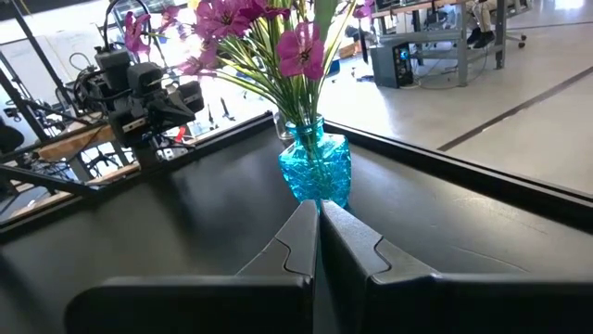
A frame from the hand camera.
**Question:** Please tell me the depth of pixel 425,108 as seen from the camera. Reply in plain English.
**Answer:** Depth: 9.4 feet.

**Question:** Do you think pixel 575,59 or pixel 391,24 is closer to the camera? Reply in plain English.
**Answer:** Pretty sure it's pixel 575,59.

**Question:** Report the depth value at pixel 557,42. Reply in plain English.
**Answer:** Estimated at 11.1 feet.

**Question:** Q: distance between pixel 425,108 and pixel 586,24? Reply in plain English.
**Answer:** Best guess: 8.7 feet.

